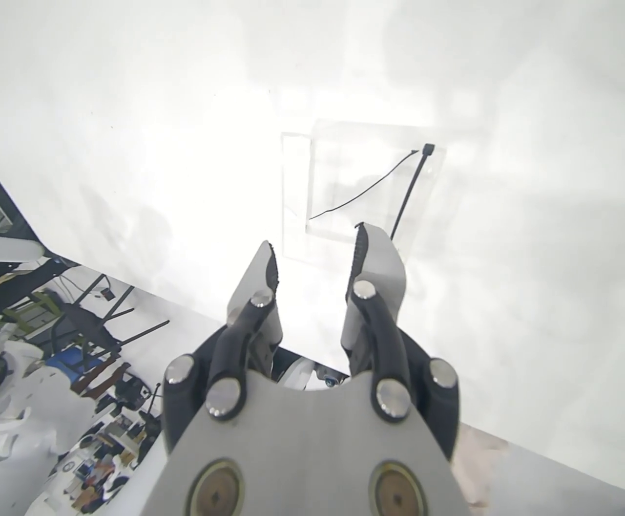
1. What's the distance from my viewpoint to the spot at column 371, row 99? Report lengths in millimeters. Roughly is fine.
142mm
2. Check if the spot at column 343, row 173 is closer to camera than the spot at column 453, row 165.
no
3. Taking depth into account, what's the distance between the spot at column 479, row 137 and the spot at column 461, row 361? Report lengths in millimeters. Roughly is fine.
204mm
4. Give the depth of the spot at column 479, row 137 relative to the camera. Report lengths in millimeters. Roughly is fine.
133mm
5. How far does the camera sit from the spot at column 556, row 82? Report lengths in millimeters. Roughly is fine.
112mm
6. Less than 400mm between the lens and the spot at column 329, row 291?
yes
7. Work out how far the spot at column 461, row 361 is from the camera's viewpoint. Report lengths in millimeters. Roughly is fine.
218mm
